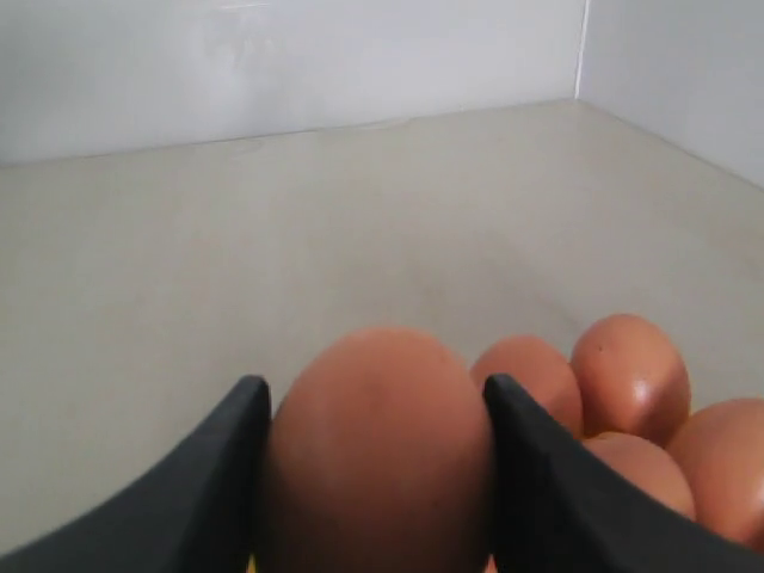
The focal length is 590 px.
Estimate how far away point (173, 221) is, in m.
0.51
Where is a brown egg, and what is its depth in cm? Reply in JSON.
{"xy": [377, 484], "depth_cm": 8.3}
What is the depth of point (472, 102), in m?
0.73
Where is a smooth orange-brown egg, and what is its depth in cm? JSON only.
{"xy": [646, 464], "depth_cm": 16.2}
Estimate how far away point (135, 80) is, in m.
0.64
